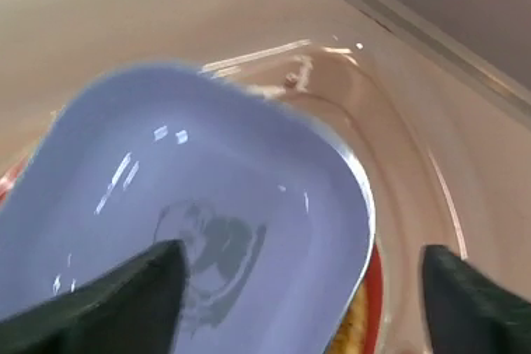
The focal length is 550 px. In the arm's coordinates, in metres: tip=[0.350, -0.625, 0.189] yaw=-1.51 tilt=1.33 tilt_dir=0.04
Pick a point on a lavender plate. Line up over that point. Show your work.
Lavender plate: pixel (164, 153)
Going straight down, the gripper lands at: (289, 324)
Error right in the image ≈ -0.060 m
Error up in the image ≈ 0.075 m
Image right, in the arm's axes = (cos(yaw), sin(yaw)) = (cos(-1.51), sin(-1.51)) = (0.061, -0.998)
Image up, in the arm's axes = (-sin(yaw), cos(yaw)) = (0.998, 0.061)
Move = error right · image right + error up · image up = -0.060 · (0.061, -0.998) + 0.075 · (0.998, 0.061) = (0.071, 0.064) m
Target = tip + move = (0.350, -0.625) + (0.071, 0.064) = (0.421, -0.561) m
Length of the move = √(0.071² + 0.064²) = 0.096 m
Lined up before the move (within 0.02 m)? 0.096 ≥ 0.02, so no
